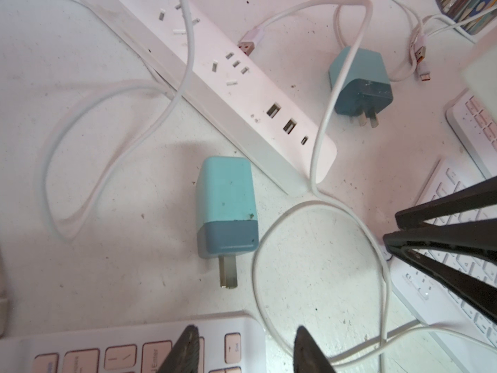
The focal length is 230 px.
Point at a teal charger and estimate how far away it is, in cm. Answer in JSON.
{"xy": [224, 185], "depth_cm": 11.5}
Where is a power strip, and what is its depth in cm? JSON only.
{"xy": [231, 92], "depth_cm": 14.4}
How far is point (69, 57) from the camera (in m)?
0.144
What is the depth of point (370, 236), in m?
0.183
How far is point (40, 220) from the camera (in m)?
0.122
